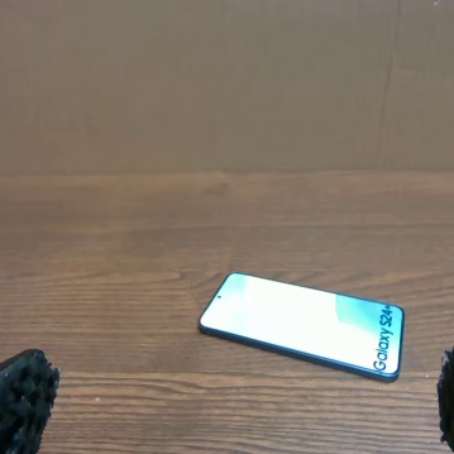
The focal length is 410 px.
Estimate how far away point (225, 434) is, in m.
0.259
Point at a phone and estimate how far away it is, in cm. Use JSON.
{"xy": [334, 329], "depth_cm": 32.2}
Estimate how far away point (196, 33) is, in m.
0.536
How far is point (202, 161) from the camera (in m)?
0.621
